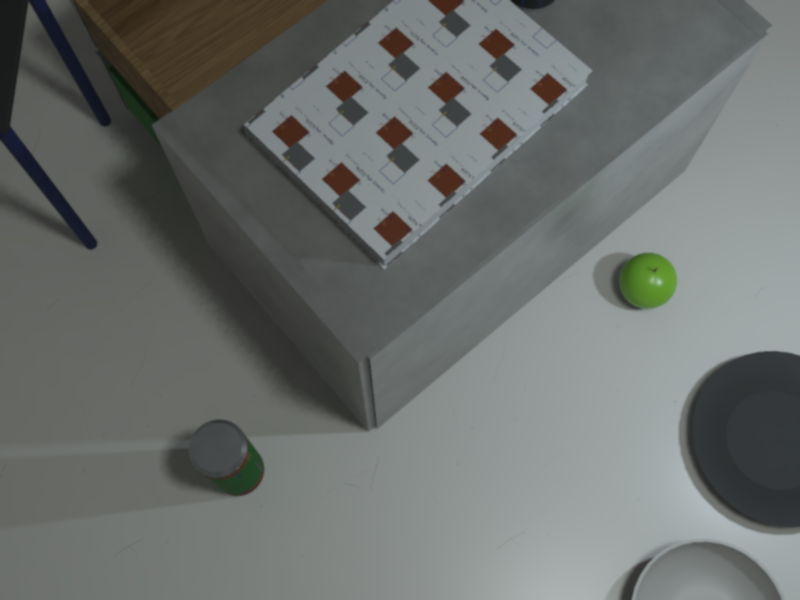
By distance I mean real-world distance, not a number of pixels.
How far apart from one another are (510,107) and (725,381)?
1.345ft

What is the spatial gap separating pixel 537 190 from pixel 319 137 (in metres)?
0.19

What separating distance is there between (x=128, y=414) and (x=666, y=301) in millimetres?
579

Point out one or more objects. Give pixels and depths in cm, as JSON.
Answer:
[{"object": "can", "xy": [226, 457], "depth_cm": 90.9}]

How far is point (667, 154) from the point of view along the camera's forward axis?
3.271 feet

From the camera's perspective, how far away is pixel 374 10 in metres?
0.90

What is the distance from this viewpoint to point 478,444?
1.05 metres

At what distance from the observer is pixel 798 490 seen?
102.7 cm

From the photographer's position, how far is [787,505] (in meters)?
1.02

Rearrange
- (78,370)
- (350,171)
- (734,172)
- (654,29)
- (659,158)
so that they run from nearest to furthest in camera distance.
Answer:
(350,171) → (654,29) → (659,158) → (78,370) → (734,172)

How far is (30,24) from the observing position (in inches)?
47.67

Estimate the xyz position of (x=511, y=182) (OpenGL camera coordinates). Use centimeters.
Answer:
(9.3, 9.8, -84.2)

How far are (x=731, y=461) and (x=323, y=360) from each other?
43.5 centimetres

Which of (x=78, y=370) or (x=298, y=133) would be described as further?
(x=78, y=370)

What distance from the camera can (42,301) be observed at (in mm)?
1098

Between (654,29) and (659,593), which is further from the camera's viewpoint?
(659,593)

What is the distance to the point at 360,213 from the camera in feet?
2.65

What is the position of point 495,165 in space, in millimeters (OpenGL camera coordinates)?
(80, 113, -845)
